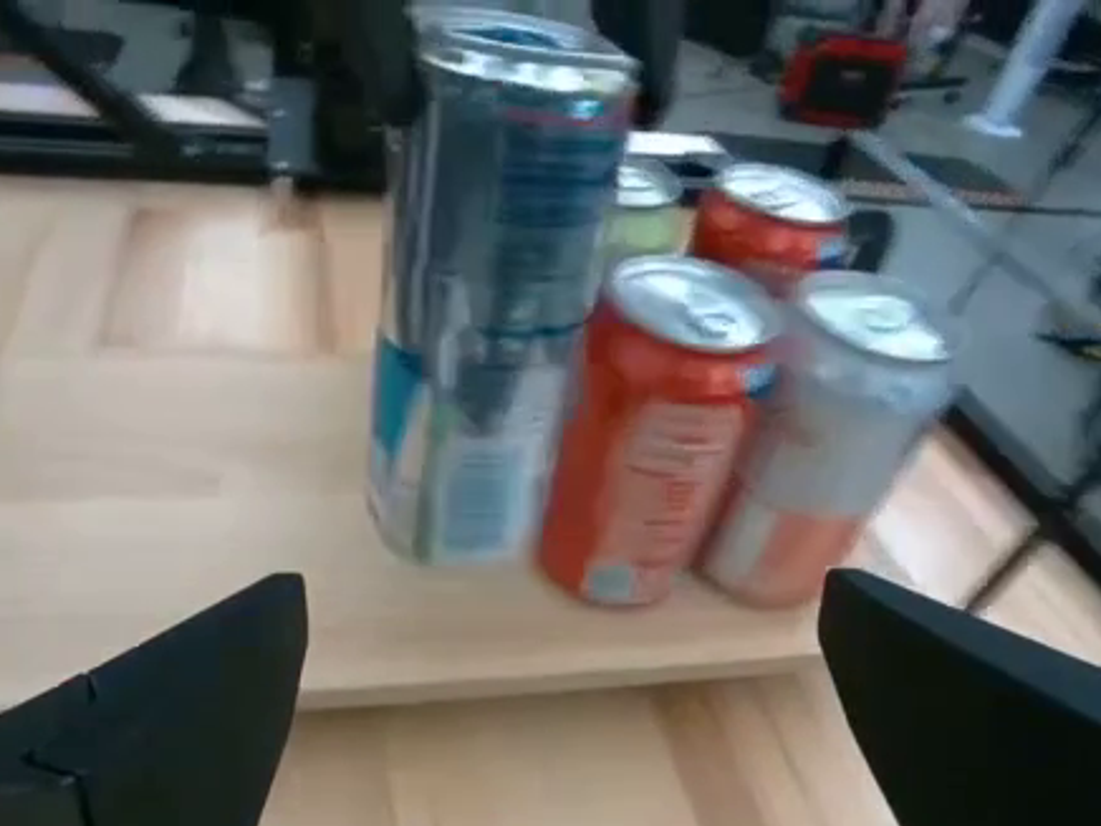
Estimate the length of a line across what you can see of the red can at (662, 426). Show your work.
Actual span ≈ 13.0 cm
Endpoints: (621, 606), (700, 261)
Span in the image = sqrt((700 - 621)^2 + (606 - 261)^2) = 354 px
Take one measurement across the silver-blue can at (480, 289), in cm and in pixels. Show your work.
Actual span ≈ 4.8 cm
Endpoints: (388, 273), (587, 309)
Span in the image = sqrt((587 - 388)^2 + (309 - 273)^2) = 202 px
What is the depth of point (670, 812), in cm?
31.0
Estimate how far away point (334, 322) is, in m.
0.52
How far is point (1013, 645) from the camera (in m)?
0.08
